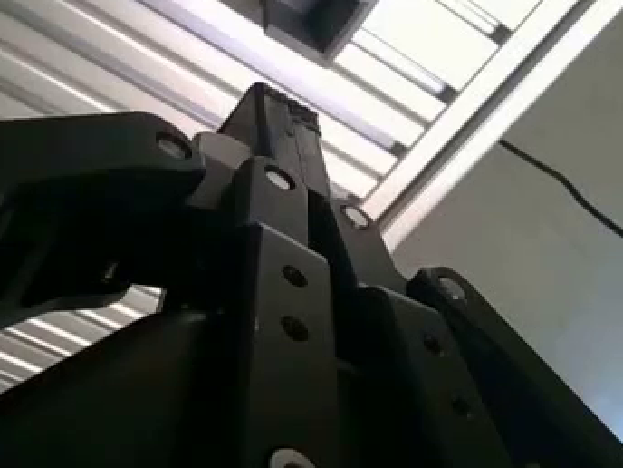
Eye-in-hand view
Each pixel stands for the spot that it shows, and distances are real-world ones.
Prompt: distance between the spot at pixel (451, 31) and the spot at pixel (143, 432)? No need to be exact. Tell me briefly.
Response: Straight line: 315 mm.

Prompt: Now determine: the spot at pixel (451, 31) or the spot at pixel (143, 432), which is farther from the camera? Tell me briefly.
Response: The spot at pixel (451, 31) is further.

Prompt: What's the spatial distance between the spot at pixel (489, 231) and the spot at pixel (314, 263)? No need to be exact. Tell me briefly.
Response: My estimate is 1470 mm.

